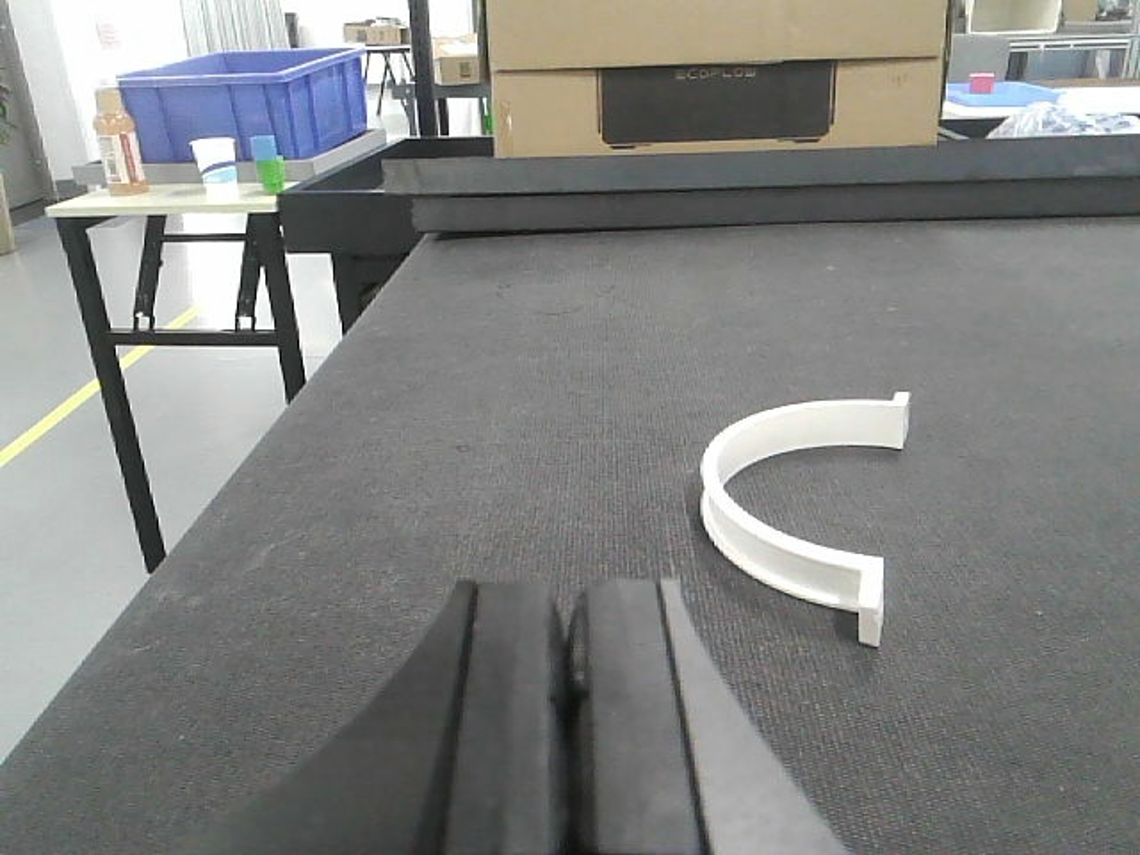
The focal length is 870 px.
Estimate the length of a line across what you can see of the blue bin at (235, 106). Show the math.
True span ≈ 49.0 cm
Endpoints: (127, 110), (364, 103)
Span in pixels = √((364 − 127)² + (110 − 103)²) = 237 px
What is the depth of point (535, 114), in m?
0.97
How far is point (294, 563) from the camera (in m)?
0.41
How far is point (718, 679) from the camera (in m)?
0.09
